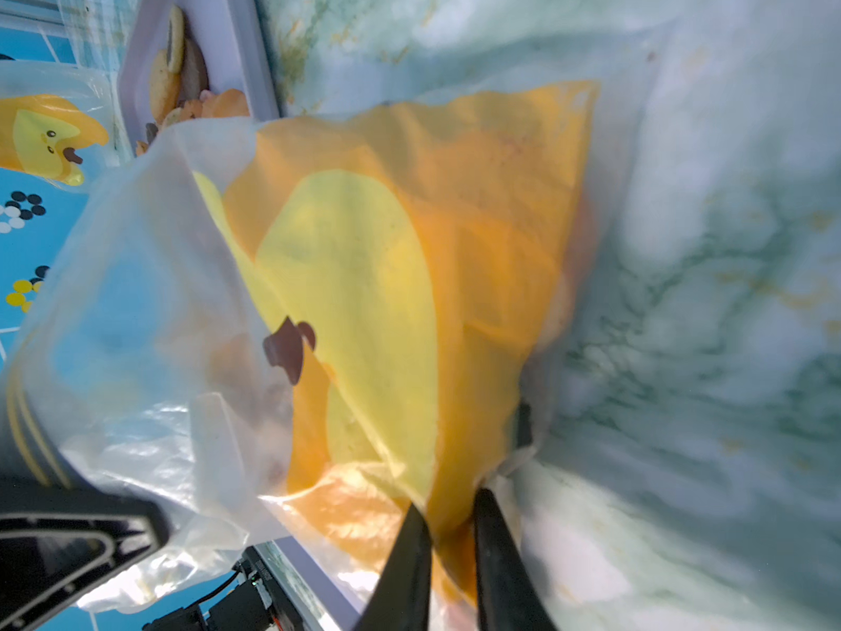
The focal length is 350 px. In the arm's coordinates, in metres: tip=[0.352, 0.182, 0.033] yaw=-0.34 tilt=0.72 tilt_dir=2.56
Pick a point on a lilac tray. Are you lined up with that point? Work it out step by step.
Lilac tray: pixel (215, 33)
Spot straight below the gripper: (496, 459)
Error right in the image ≈ -0.165 m
Error up in the image ≈ 0.143 m
Image right, in the arm's axes = (cos(yaw), sin(yaw)) = (cos(-0.34), sin(-0.34)) = (0.943, -0.333)
Image up, in the arm's axes = (-sin(yaw), cos(yaw)) = (0.333, 0.943)
Move = error right × image right + error up × image up = -0.165 × (0.943, -0.333) + 0.143 × (0.333, 0.943) = (-0.108, 0.190) m
Target = tip + move = (0.352, 0.182) + (-0.108, 0.190) = (0.244, 0.372) m
Distance to move = √((-0.108)² + 0.190²) = 0.219 m
Lined up (within 0.02 m)? 0.219 ≥ 0.02, so no
